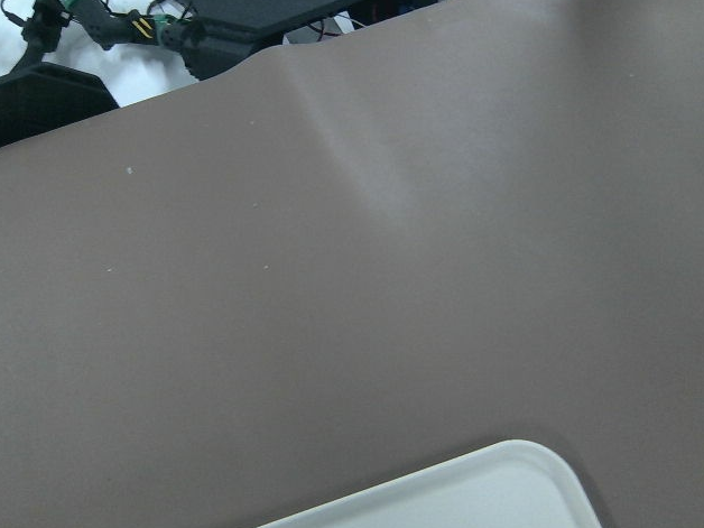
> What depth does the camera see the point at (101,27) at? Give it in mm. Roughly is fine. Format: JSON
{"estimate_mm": 637}
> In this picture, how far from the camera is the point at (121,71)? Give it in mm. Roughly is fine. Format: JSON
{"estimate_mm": 660}
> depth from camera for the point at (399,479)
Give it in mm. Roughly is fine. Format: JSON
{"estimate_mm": 317}
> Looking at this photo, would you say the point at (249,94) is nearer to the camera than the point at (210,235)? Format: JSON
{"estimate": false}
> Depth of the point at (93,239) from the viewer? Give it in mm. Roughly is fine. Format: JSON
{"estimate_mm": 420}
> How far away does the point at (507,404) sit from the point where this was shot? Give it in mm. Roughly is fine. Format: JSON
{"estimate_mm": 339}
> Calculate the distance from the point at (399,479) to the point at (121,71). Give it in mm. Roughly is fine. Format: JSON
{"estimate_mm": 601}
